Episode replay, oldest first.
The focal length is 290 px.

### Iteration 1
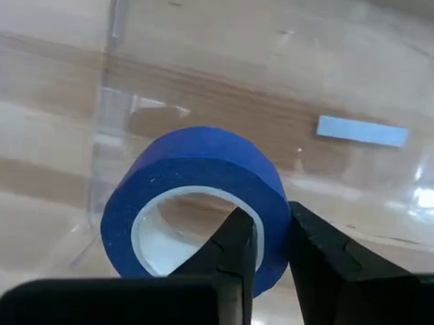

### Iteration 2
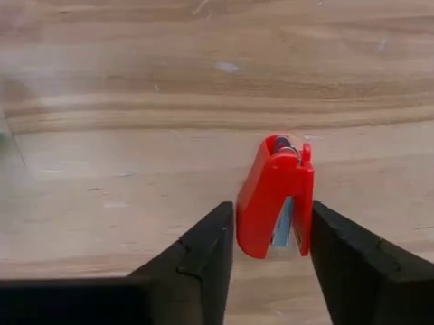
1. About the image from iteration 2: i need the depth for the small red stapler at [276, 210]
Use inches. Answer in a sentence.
The distance between the lens and the small red stapler at [276, 210] is 3.8 in.
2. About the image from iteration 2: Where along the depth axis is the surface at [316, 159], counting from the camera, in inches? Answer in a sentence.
From where the picture was taken, the surface at [316, 159] is about 4.0 in away.
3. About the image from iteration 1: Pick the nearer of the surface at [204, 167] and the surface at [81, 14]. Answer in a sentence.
For the surface at [204, 167] versus the surface at [81, 14], closer to the camera is the surface at [204, 167].
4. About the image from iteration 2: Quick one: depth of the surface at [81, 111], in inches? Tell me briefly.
The depth of the surface at [81, 111] is 4.0 in.
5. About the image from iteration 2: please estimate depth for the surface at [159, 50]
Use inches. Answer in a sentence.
Measured from the camera, the surface at [159, 50] is 3.6 in away.
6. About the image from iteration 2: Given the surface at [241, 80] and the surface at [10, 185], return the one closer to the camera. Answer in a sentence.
Of the surface at [241, 80] and the surface at [10, 185], the lower depth value goes to the surface at [241, 80].
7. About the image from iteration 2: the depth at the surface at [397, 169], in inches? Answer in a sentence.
The surface at [397, 169] has a depth from the camera of 3.9 in.
